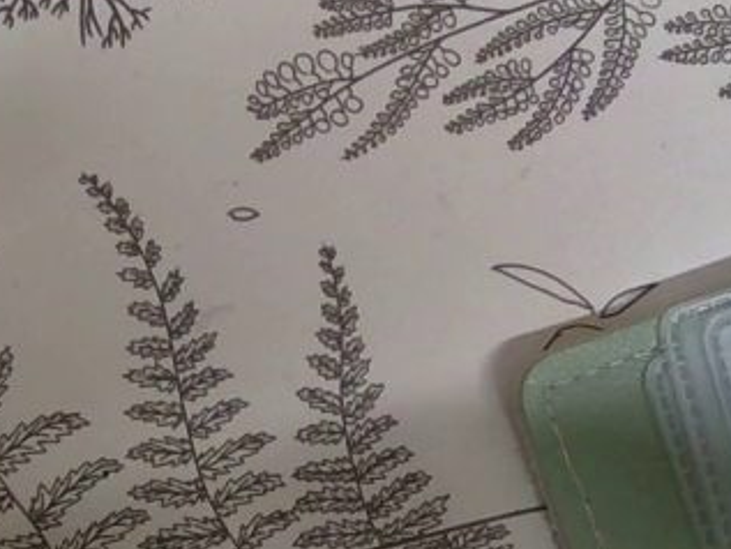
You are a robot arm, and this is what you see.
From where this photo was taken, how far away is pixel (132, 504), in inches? around 3.8in
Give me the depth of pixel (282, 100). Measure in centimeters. around 10.3cm
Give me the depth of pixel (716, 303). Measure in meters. around 0.103m
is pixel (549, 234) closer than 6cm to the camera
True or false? false
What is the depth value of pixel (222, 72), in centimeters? around 10.3cm
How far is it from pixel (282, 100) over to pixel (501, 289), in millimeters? around 33mm
